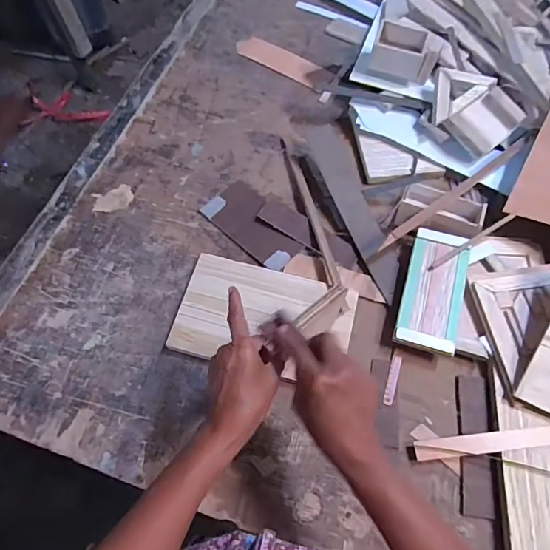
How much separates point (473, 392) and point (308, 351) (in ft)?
0.926

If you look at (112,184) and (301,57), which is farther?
(301,57)

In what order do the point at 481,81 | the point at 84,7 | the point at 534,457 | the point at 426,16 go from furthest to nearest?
the point at 84,7, the point at 426,16, the point at 481,81, the point at 534,457

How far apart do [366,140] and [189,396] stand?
1.612 feet

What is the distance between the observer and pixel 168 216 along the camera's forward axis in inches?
26.65

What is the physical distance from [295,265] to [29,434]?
0.410m

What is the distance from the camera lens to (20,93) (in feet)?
6.076

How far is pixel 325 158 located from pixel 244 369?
1.318 ft

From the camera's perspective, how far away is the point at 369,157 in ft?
2.313

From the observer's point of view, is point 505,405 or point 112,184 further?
point 112,184

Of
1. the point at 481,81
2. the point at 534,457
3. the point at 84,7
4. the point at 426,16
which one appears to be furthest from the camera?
the point at 84,7

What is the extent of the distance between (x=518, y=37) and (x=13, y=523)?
1663 millimetres

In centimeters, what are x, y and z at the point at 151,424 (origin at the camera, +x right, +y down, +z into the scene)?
(-15.6, 18.8, 54.0)

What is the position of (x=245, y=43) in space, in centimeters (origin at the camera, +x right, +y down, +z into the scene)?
(-6.0, -46.4, 85.9)

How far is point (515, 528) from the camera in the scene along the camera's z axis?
47.7 centimetres

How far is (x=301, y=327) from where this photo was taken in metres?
0.460

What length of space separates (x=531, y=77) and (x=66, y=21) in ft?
5.354

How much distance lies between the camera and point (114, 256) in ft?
2.123

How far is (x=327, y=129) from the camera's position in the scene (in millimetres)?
685

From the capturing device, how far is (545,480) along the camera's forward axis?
1.626 ft

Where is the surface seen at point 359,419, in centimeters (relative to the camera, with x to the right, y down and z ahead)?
(7.6, 13.0, 38.5)

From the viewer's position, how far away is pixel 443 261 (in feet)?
1.970

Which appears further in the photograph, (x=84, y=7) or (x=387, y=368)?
(x=84, y=7)
